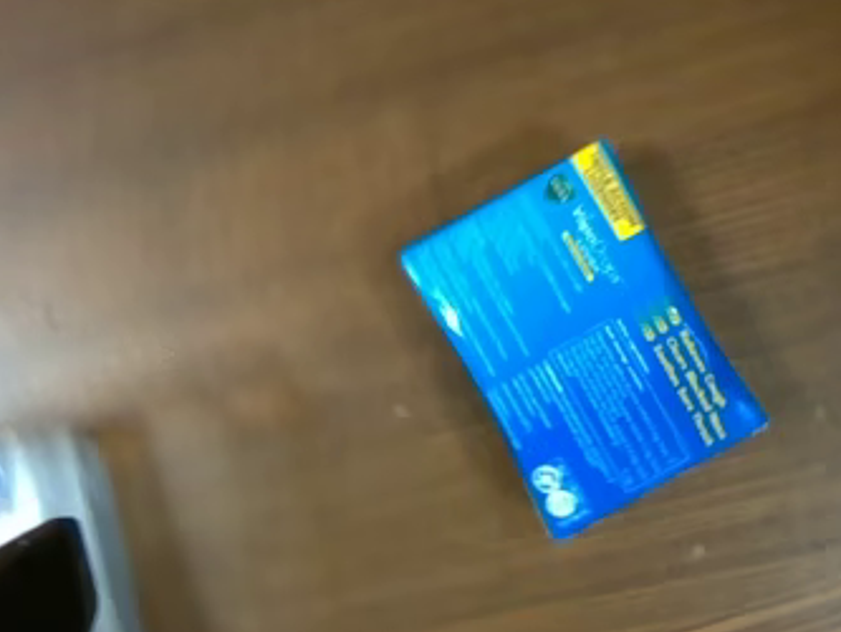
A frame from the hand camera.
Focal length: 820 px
the blue lozenge box at pixel <544, 279> offset left or right of the gripper - Right: 15 mm
fingers to the blue lozenge box at pixel <544, 279> forward along the gripper's axis - 175 mm
